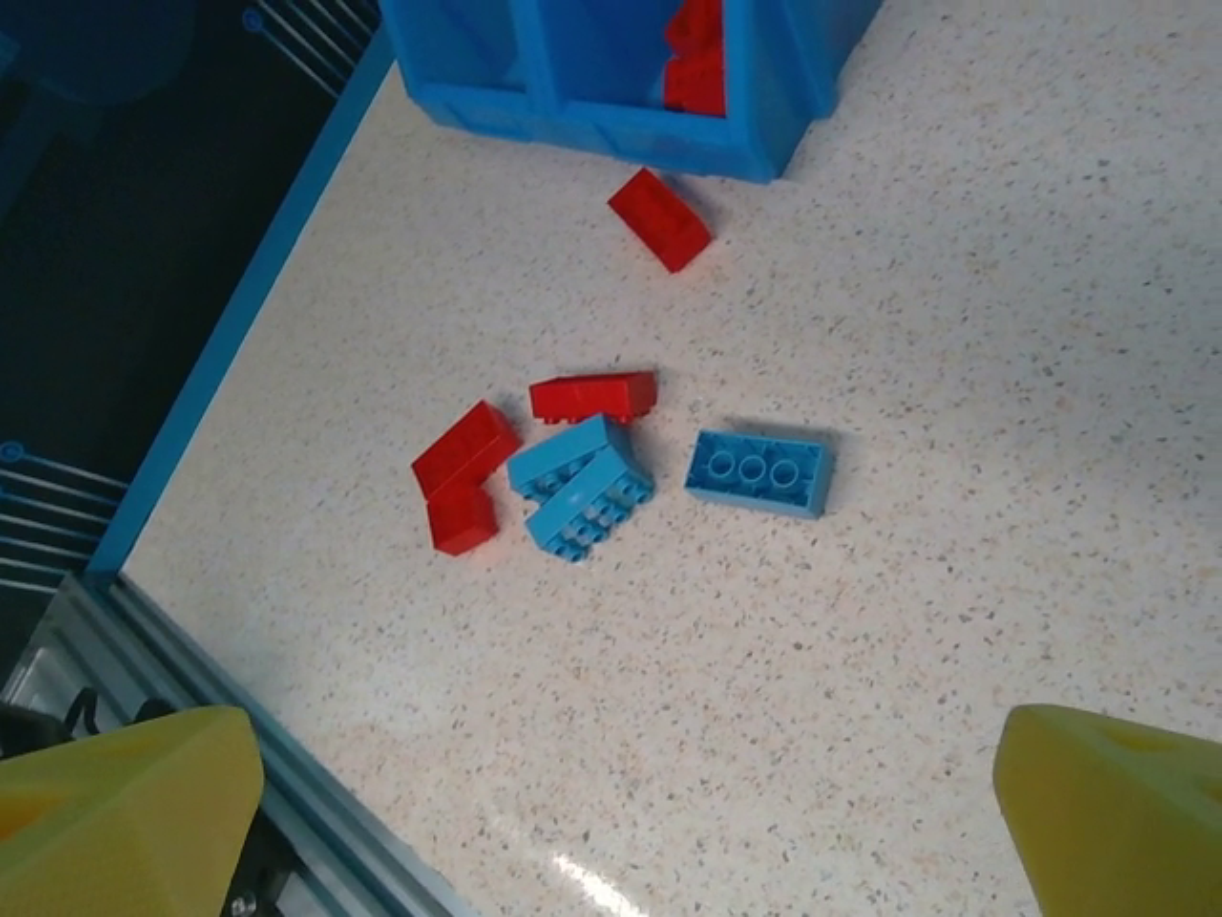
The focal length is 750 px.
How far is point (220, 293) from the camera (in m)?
0.712
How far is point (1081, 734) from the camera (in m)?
0.079
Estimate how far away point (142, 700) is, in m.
0.559
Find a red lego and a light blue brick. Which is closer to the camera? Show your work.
Red lego: at (646, 205), depth ≈ 44.0 cm
Light blue brick: at (757, 472), depth ≈ 35.6 cm
Depths: 35.6 < 44.0
Closer to the camera: light blue brick
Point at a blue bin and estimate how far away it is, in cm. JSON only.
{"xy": [554, 71], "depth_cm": 44.1}
